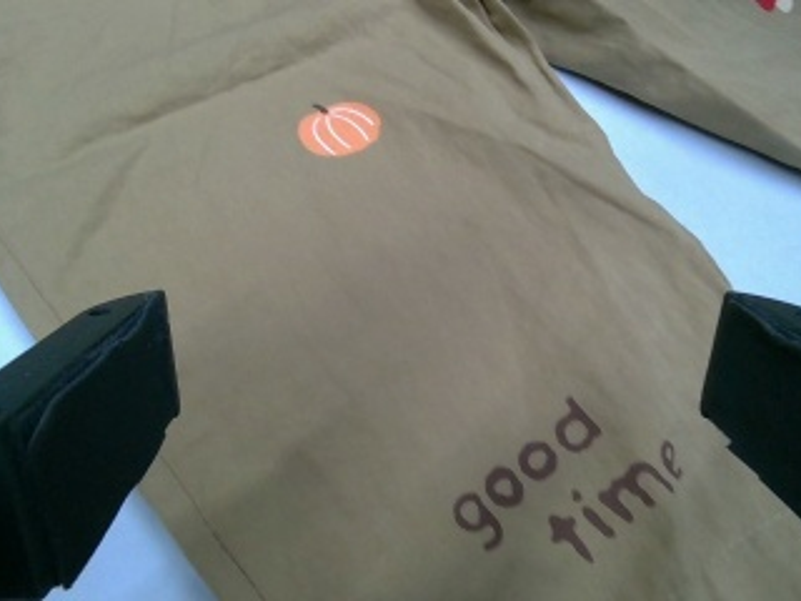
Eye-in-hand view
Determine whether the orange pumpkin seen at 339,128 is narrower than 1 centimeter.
no
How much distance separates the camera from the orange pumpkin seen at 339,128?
0.182 meters
